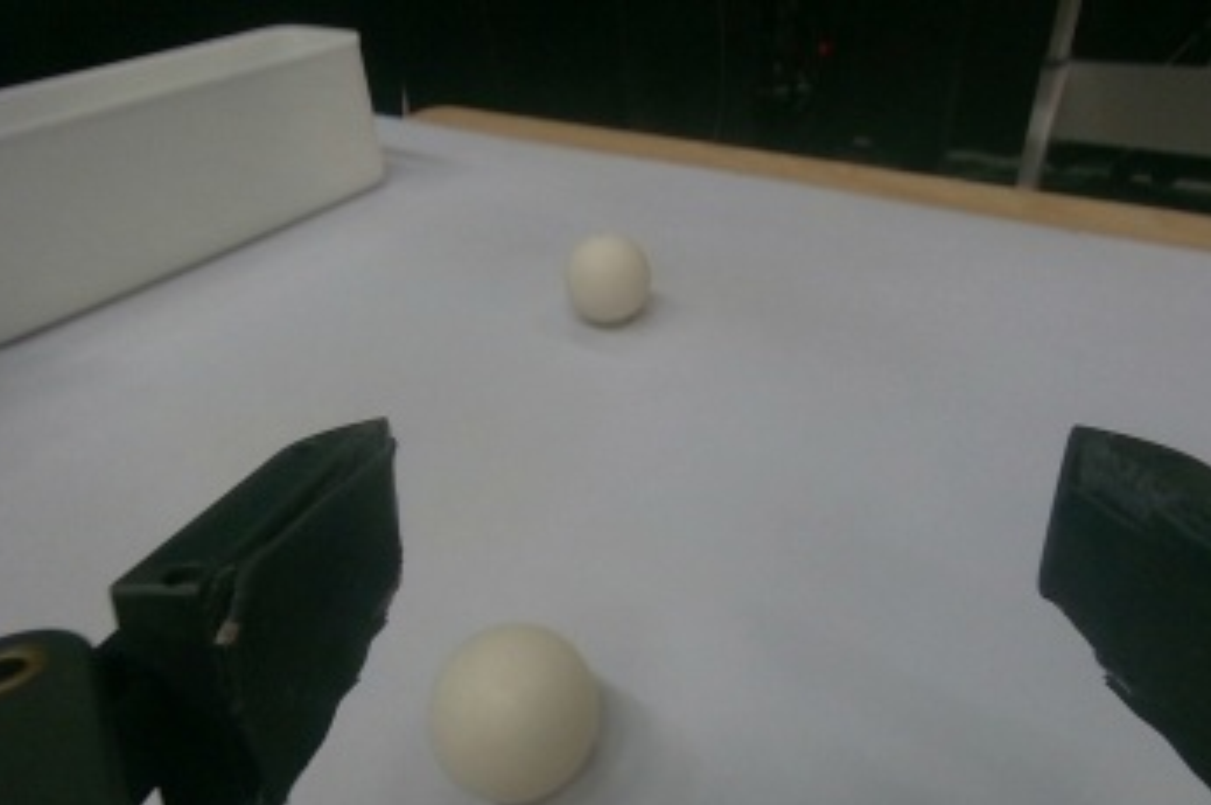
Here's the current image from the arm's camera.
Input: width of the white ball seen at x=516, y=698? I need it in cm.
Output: about 3.8 cm
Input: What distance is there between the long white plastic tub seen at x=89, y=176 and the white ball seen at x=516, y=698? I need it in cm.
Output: about 37.9 cm
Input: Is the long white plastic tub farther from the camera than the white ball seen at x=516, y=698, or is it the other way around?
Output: the long white plastic tub
